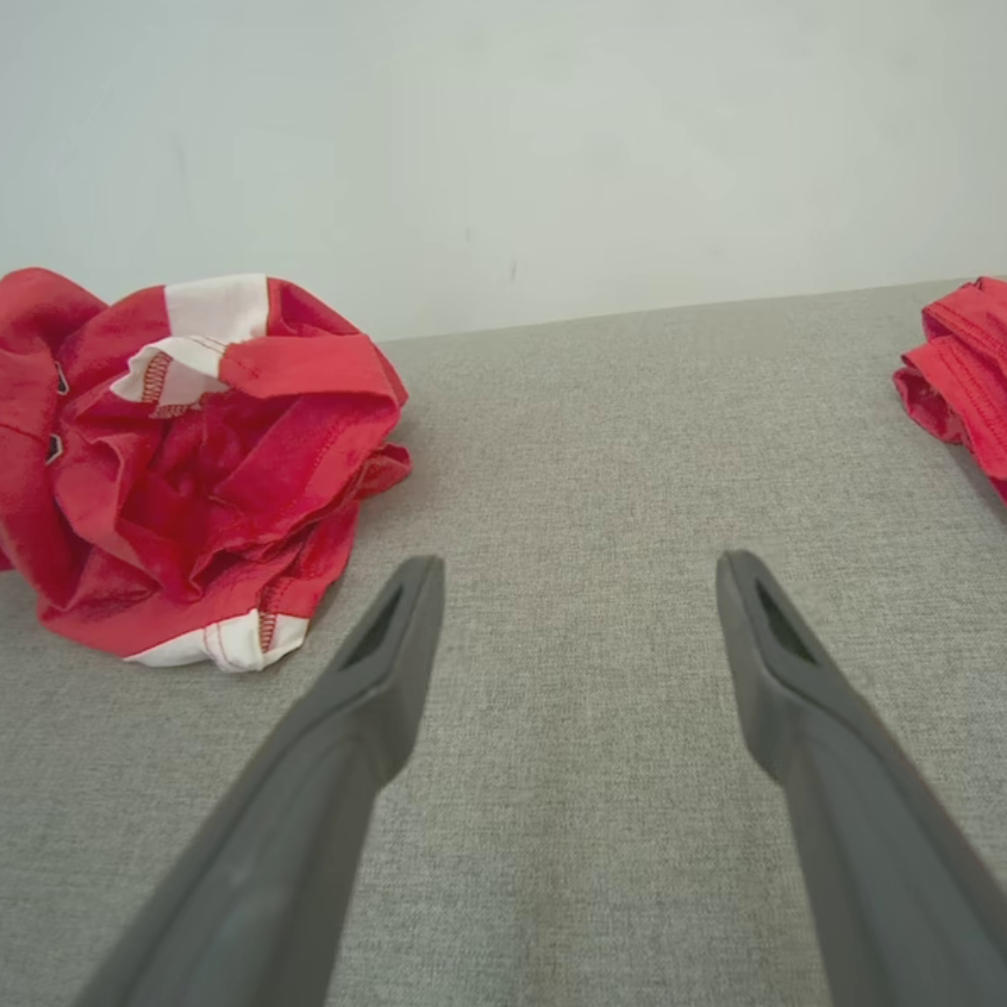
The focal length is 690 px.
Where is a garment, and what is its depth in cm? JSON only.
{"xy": [127, 449], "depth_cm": 21.8}
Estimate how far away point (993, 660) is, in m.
0.195
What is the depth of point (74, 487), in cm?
21.9
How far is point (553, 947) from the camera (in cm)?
15.9
